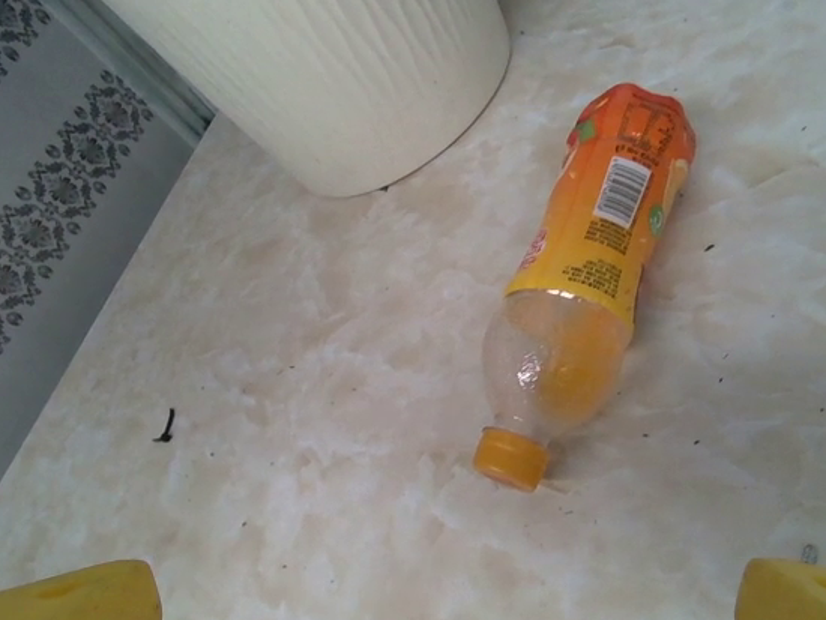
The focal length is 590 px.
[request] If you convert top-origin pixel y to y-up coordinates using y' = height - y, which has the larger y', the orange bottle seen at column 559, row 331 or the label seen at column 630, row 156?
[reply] the label
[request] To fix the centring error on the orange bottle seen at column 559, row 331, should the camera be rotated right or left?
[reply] right
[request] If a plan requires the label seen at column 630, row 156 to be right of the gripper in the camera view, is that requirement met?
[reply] yes
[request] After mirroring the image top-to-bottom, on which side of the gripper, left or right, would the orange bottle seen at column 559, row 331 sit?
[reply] right
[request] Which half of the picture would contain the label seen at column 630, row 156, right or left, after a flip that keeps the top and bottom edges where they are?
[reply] left
